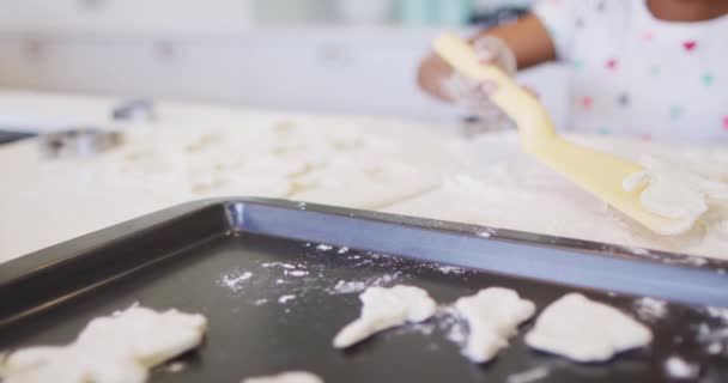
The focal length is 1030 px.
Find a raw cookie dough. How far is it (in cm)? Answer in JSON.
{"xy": [586, 330], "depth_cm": 59.2}
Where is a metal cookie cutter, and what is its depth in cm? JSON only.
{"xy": [78, 141], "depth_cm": 91.9}
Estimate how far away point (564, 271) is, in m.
0.633
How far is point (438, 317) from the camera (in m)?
0.619
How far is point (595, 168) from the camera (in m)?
0.727
